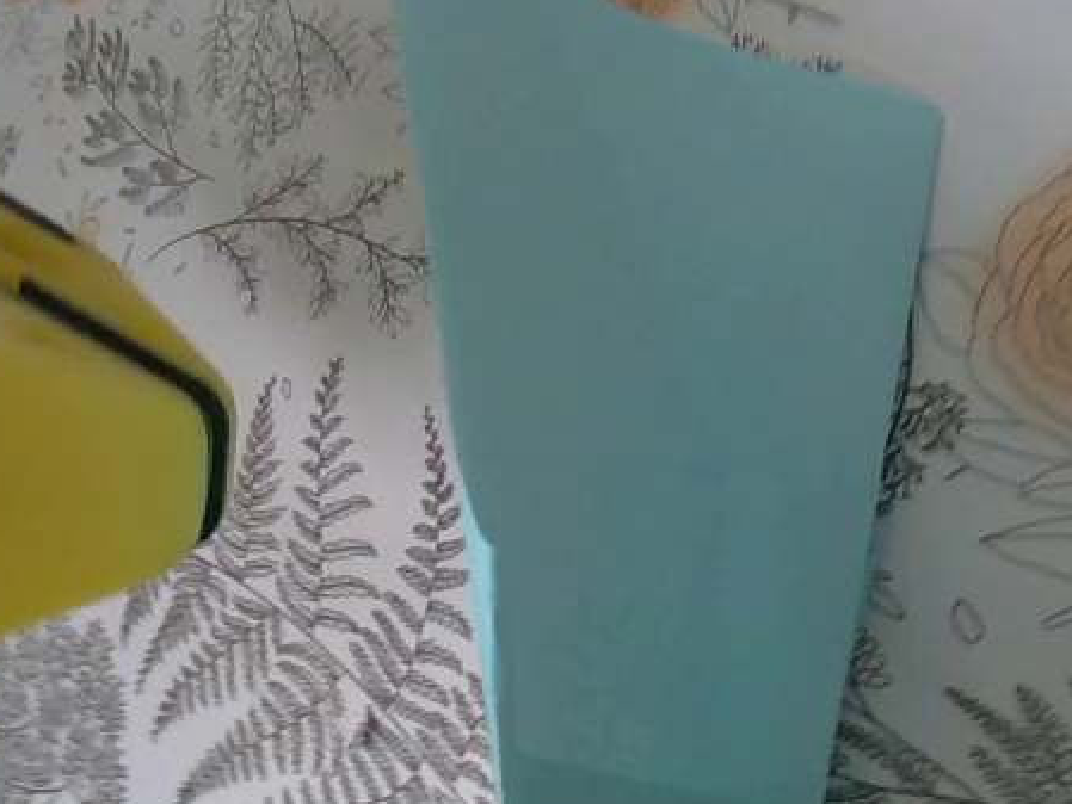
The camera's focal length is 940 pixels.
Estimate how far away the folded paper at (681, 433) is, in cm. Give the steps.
True span ~ 6.8 cm
Opposite edges: (458, 463), (896, 405)
Span in pixels = sqrt((896 - 458)**2 + (463 - 405)**2) = 442 px
Distance from the camera = focal length * true span / span in pixels = 940 * 6.8 / 442 = 14.5 cm
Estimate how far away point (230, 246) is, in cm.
22.1
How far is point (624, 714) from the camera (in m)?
0.135
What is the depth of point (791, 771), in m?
0.125
